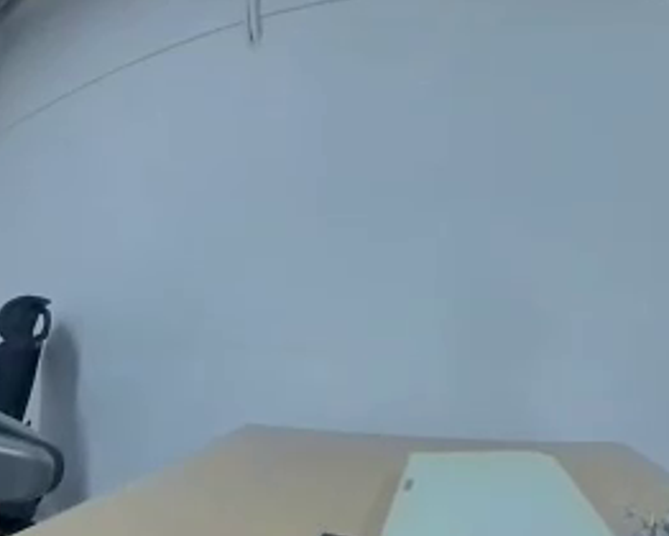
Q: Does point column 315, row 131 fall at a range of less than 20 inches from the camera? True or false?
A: false
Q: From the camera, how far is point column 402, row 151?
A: 43 inches
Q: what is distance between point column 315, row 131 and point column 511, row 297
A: 29 inches
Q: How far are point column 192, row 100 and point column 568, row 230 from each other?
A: 49 inches
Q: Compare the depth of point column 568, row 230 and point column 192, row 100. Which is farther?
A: point column 192, row 100
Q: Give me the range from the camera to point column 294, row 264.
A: 44 inches
